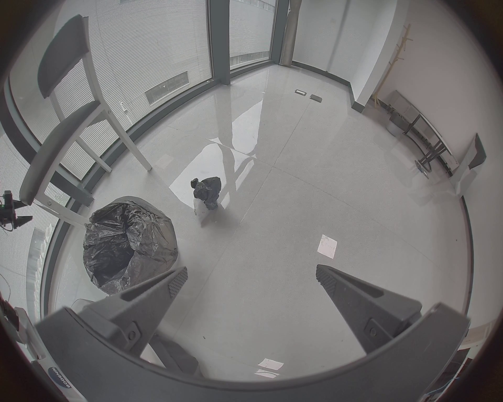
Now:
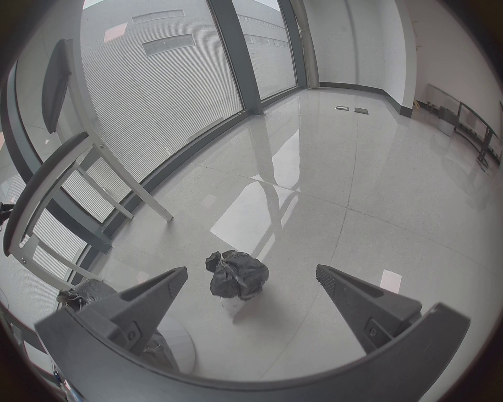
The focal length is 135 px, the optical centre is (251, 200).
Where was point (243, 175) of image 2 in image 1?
[207, 138]
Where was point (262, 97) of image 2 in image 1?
[231, 68]
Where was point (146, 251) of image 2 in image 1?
[131, 195]
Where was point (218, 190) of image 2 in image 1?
[188, 148]
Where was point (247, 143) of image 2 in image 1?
[212, 111]
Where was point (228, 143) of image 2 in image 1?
[195, 109]
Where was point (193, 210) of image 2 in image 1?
[168, 162]
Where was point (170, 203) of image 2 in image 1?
[147, 157]
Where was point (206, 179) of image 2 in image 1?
[177, 139]
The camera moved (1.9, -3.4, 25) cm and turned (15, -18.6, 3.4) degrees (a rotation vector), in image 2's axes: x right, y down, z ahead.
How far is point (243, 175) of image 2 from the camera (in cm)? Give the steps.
In image 1: (207, 138)
Lens distortion: too large to triangulate
Depth ≈ 57.0 cm
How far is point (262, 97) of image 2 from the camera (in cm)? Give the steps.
In image 1: (231, 68)
Lens distortion: too large to triangulate
Depth ≈ 127.3 cm
